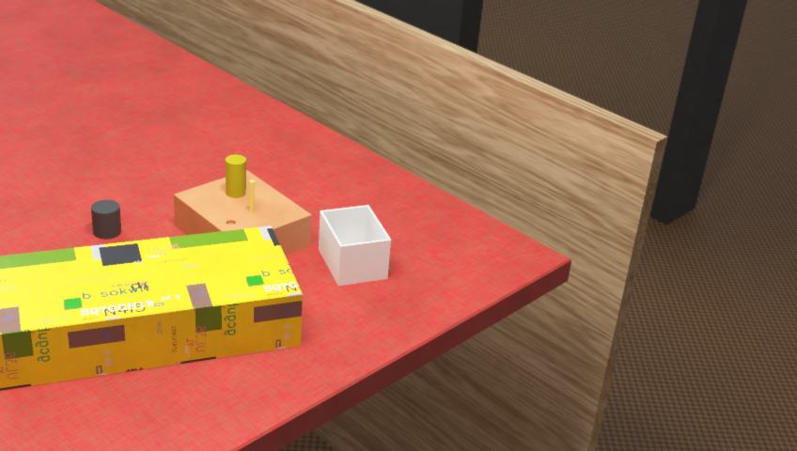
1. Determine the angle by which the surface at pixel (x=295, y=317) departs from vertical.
0°
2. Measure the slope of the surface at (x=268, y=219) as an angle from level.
0°
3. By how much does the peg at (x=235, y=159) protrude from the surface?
39mm
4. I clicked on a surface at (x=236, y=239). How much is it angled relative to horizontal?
0°
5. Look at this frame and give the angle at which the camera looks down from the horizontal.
31°
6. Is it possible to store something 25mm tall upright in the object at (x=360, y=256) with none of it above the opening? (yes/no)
yes
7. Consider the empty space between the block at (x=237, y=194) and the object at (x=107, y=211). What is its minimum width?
54mm
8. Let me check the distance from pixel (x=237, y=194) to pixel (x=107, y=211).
130mm
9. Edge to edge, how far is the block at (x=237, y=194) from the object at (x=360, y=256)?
10mm
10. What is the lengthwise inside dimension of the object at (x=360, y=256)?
64mm
